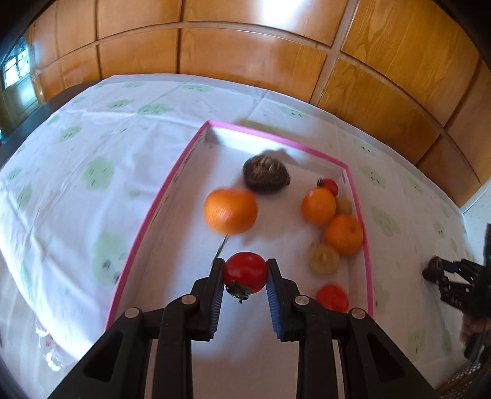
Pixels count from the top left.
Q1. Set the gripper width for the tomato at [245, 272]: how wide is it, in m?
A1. about 0.027 metres

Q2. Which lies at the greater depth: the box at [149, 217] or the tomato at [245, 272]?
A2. the box

